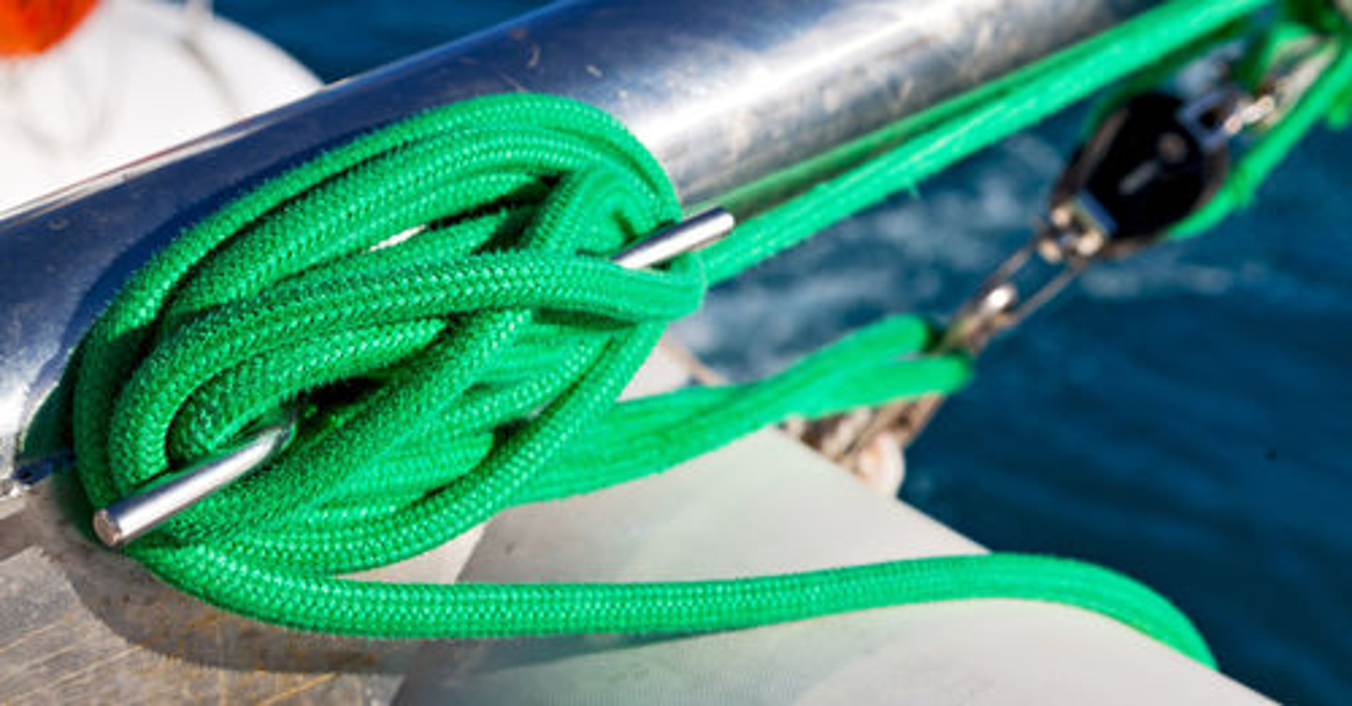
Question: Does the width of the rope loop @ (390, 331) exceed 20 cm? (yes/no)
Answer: No

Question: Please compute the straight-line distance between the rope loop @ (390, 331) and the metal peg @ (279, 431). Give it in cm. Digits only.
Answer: 3.2

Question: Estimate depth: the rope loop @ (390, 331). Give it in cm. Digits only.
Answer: 42.5

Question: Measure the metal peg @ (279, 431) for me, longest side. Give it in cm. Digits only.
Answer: 14.5

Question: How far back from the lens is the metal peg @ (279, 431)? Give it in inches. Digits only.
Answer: 16.7

